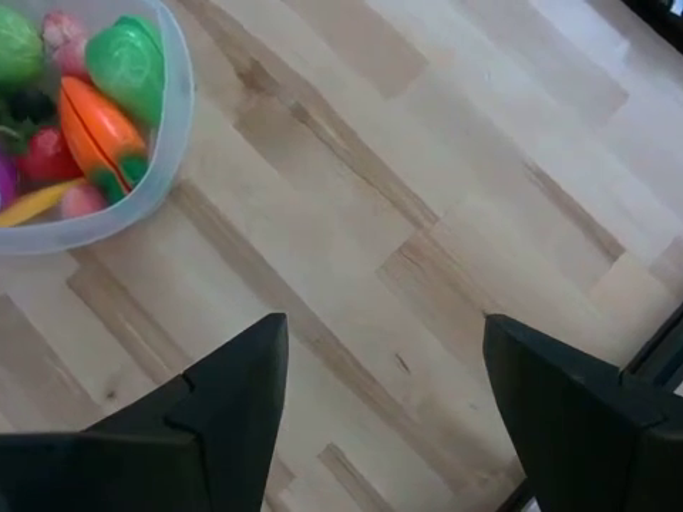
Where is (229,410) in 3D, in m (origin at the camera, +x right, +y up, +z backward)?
(-0.016, -0.022, -0.066)

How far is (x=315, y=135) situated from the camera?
317mm

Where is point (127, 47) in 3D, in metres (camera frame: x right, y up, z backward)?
(-0.126, 0.123, -0.276)

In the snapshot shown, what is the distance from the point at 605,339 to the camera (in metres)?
0.288

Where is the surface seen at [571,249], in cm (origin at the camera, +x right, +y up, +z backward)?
(15.1, 0.4, -30.0)

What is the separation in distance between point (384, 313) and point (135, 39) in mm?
223

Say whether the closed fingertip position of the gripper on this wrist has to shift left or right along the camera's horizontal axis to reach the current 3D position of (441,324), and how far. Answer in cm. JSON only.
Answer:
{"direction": "right", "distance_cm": 4.9}

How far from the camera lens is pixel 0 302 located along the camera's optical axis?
0.299 m

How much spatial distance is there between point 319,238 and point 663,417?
252 mm

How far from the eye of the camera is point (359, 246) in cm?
30.2

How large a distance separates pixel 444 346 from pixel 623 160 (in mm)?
179

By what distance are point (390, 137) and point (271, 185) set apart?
0.087 meters

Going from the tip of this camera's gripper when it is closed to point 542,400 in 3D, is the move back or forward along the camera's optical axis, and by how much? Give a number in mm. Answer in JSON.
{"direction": "back", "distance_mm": 28}

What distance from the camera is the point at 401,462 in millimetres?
276

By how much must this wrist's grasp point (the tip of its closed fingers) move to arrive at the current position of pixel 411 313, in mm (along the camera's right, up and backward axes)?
(31, -18, -185)

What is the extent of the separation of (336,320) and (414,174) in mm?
110

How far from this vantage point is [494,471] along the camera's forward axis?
0.274m

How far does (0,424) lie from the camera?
284 mm

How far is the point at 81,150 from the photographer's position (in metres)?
0.264

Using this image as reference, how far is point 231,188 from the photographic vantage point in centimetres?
31.1

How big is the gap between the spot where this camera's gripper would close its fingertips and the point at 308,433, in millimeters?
196

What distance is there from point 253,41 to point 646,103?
0.280 meters
